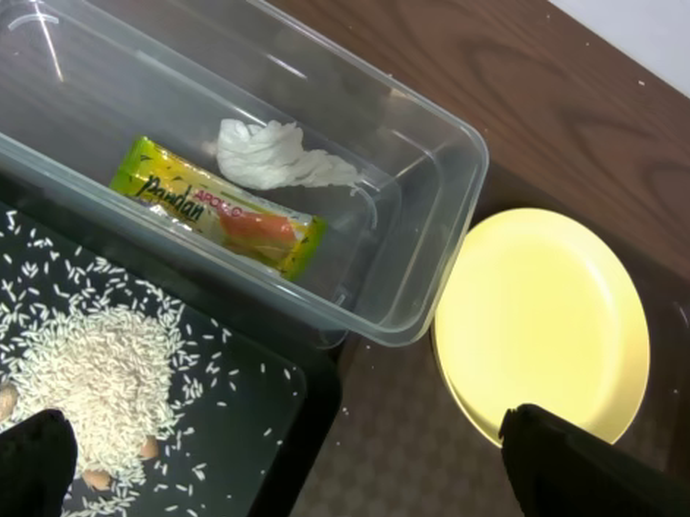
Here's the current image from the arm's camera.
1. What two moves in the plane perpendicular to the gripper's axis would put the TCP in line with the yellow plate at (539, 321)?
19.7 cm right, 12.9 cm down
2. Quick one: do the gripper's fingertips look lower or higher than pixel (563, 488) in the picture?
higher
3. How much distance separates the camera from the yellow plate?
36.6 cm
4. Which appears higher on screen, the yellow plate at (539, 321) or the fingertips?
the yellow plate at (539, 321)
